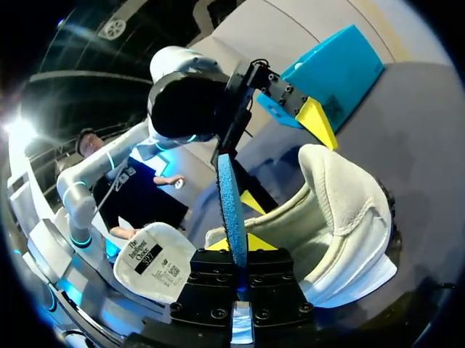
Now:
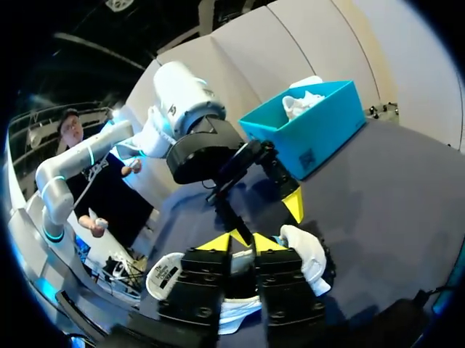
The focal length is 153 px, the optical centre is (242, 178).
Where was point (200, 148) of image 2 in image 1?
[174, 79]
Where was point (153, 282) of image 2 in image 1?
[126, 263]
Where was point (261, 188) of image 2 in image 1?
[289, 157]
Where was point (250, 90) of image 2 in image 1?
hidden
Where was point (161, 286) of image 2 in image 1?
[137, 270]
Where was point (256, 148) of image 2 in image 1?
[244, 68]
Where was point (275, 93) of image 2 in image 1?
hidden
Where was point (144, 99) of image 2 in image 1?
hidden
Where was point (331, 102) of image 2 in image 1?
[338, 43]
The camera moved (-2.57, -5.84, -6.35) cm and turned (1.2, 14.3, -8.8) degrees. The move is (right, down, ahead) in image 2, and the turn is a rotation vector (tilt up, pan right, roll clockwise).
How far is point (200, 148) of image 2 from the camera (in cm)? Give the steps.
Same point in image 1: (174, 79)
Lens distortion: too large to triangulate
Estimated depth: about 14.8 cm
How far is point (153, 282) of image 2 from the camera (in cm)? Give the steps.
Same point in image 1: (126, 263)
Lens distortion: too large to triangulate
Estimated depth: about 11.8 cm
